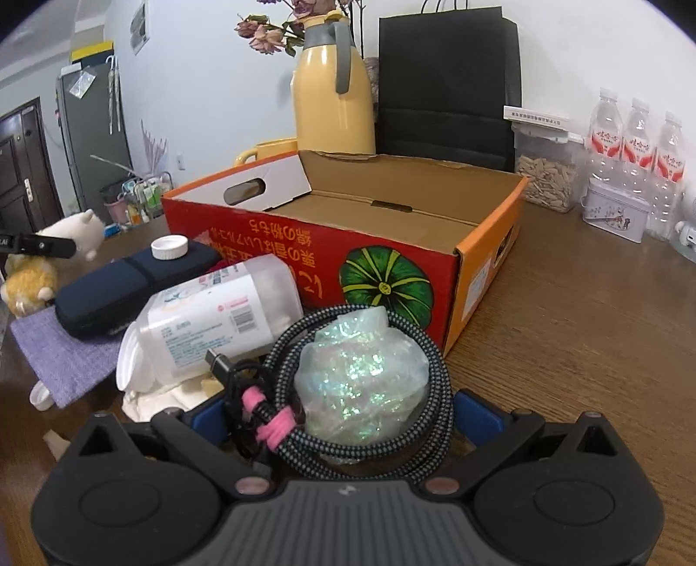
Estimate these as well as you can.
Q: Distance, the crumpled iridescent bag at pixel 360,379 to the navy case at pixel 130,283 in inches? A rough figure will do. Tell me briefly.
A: They're about 7 inches apart.
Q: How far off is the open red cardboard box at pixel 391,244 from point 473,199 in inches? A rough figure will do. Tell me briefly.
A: Around 9 inches, point to point.
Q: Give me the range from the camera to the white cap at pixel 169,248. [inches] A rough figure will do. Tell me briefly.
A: That's 8 inches.
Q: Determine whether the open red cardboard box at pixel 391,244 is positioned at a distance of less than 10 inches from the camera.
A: Yes
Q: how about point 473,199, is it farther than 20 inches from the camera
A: No
